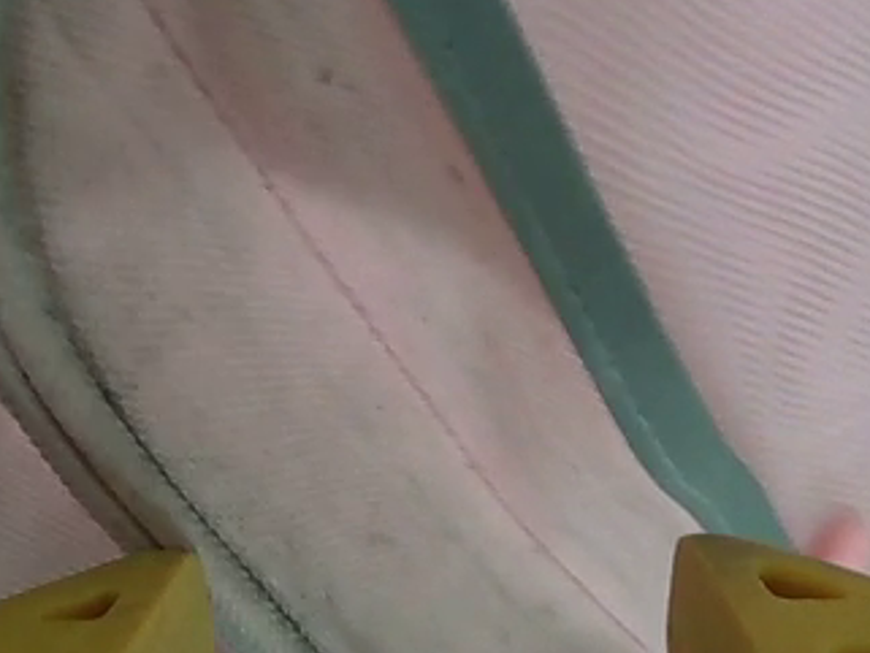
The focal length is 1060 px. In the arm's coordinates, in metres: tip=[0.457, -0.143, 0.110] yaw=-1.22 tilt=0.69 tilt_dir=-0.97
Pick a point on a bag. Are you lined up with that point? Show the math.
Bag: pixel (66, 74)
Where the gripper would land, going straight down: (324, 503)
Gap right in the image ~ -0.021 m
Gap up in the image ~ 0.045 m
Image right, in the arm's axes = (cos(yaw), sin(yaw)) = (cos(-1.22), sin(-1.22)) = (0.344, -0.939)
Image up, in the arm's axes = (-sin(yaw), cos(yaw)) = (0.939, 0.344)
Move = gap right * image right + gap up * image up = -0.021 * (0.344, -0.939) + 0.045 * (0.939, 0.344) = (0.035, 0.035) m
Goal = tip + move = (0.457, -0.143) + (0.035, 0.035) = (0.492, -0.108) m
Distance to move = sqrt(0.035**2 + 0.035**2) = 0.049 m
Lined up (within 0.02 m)? 0.049 >= 0.02, so no
